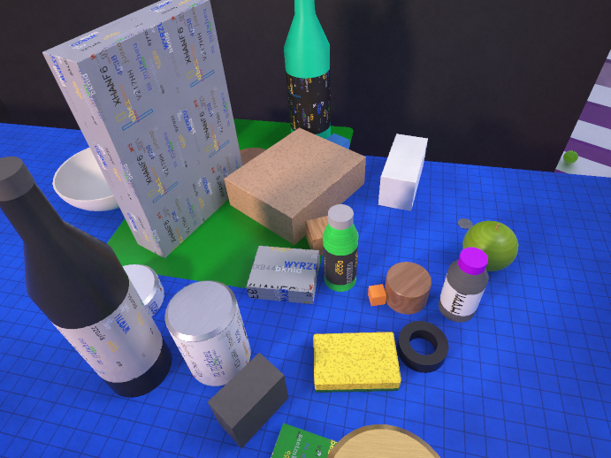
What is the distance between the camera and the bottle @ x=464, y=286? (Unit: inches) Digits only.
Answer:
19.0
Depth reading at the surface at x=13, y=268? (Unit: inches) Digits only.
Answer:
24.9
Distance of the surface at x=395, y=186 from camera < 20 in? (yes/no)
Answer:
No
